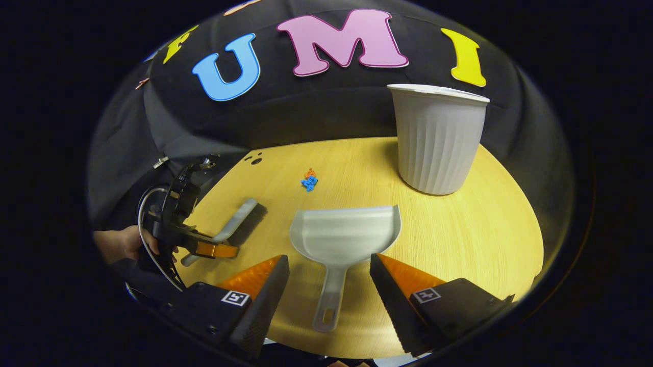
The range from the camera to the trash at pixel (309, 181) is 43.6 centimetres.
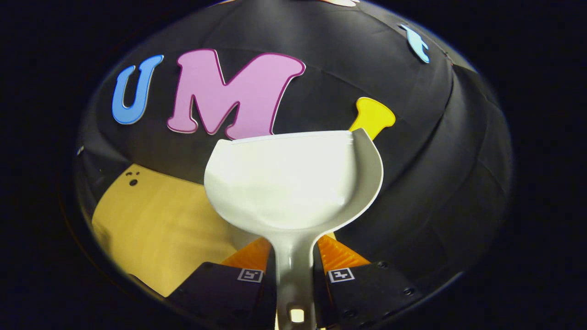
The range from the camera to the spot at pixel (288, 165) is 18.5 centimetres.
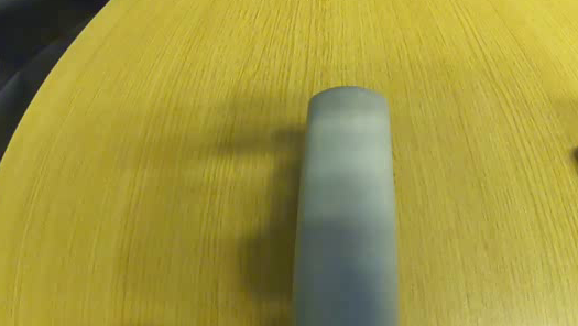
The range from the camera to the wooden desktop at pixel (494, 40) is 22.8 centimetres.
